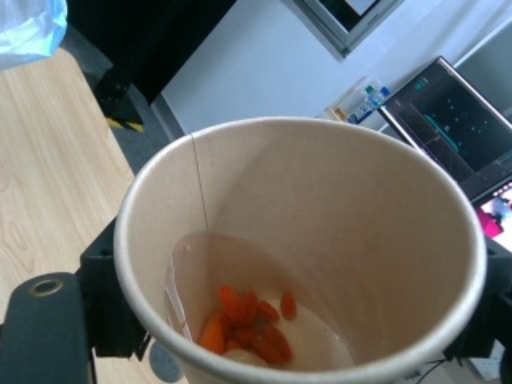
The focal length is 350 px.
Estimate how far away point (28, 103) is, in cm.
47.6
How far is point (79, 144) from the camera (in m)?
0.49
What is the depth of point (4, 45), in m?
0.20
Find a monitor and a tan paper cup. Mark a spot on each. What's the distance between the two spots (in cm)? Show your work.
Monitor: pixel (440, 116), depth ~ 156.0 cm
Tan paper cup: pixel (306, 191), depth ~ 11.4 cm
Offset across the image ~ 90.8 cm
Depth offset = 156.0 - 11.4 = 144.6 cm
Distance = sqrt(offset across the image**2 + depth offset**2) = sqrt(90.8**2 + 144.6**2) = 170.7 cm
